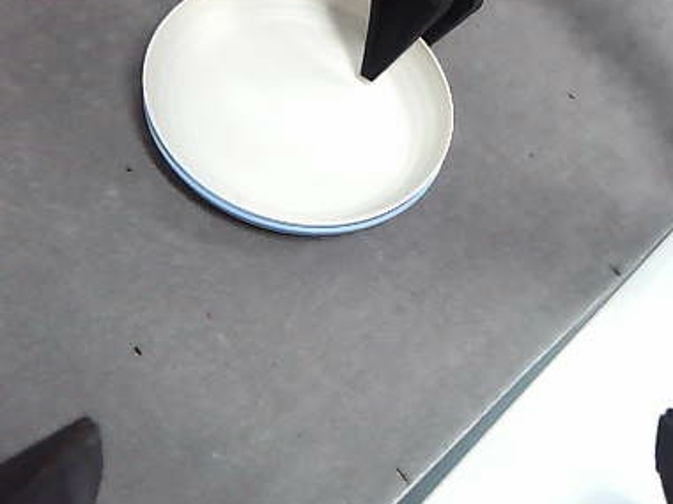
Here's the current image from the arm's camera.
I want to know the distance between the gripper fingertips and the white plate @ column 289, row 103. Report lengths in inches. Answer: 17.6 in
